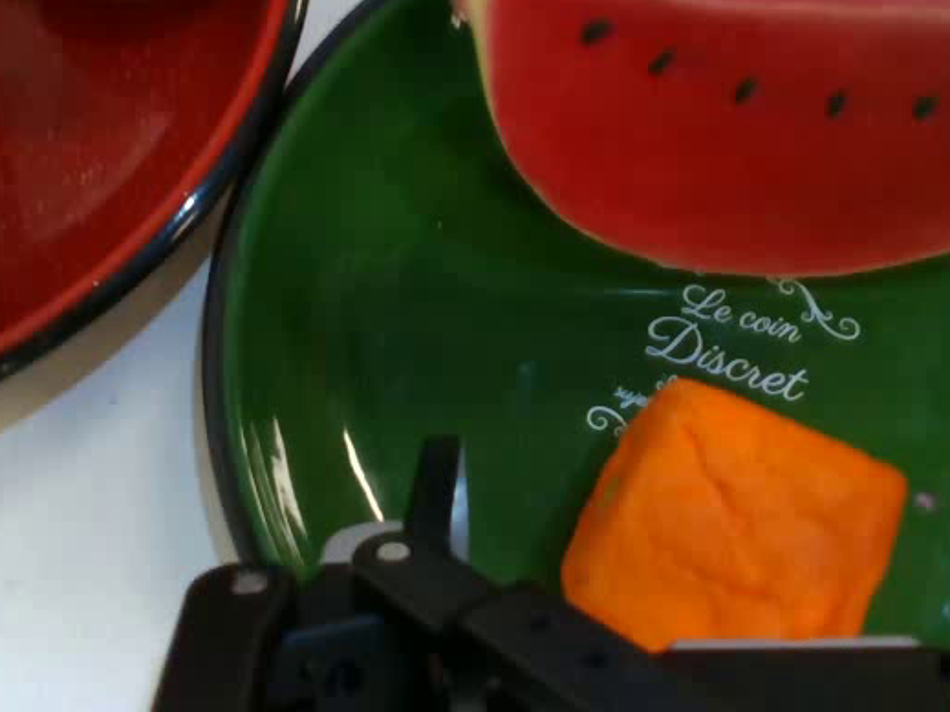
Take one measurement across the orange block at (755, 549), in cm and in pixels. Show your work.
Physical size ≈ 5.6 cm
Opposite edges: (597, 481), (871, 600)
Size in the image = √((871 - 597)² + (600 - 481)²) = 299 px
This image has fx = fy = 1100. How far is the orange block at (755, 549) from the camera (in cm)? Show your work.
Distance from the camera = focal length · physical size / size in the image = 1100 · 5.6 / 299 = 20.6 cm
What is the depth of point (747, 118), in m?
0.213
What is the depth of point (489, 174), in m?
0.269
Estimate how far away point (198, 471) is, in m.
0.247
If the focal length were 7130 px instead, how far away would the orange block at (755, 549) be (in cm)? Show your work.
Distance from the camera = focal length · physical size / size in the image = 7130 · 5.6 / 299 = 133.5 cm
